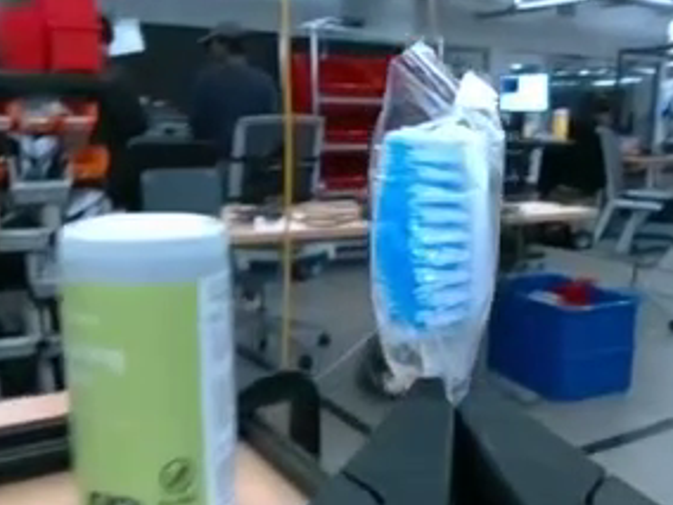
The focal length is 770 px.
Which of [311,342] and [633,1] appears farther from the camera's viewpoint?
[633,1]

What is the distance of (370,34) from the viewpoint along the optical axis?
541.2 centimetres

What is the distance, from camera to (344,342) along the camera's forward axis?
360.3 centimetres

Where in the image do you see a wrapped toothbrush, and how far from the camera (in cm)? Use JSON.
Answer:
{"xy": [432, 226], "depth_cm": 9.7}

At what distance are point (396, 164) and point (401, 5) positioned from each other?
5670 mm

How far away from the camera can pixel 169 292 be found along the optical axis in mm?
468

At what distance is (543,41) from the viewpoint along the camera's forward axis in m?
5.55

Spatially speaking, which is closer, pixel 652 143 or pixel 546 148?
pixel 546 148

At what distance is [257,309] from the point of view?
364.7 centimetres

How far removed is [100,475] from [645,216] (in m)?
3.97

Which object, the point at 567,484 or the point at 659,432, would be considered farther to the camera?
the point at 659,432

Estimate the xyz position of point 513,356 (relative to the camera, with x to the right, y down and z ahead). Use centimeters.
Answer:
(73.2, 43.3, 312.7)

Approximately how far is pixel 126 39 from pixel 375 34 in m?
1.69

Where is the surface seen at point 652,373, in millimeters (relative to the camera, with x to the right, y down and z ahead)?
(1413, 541, 3335)

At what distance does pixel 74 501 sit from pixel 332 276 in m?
4.17

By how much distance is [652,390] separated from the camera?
3.11 meters

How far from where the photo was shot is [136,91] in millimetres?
2259

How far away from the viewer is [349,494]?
0.07 meters
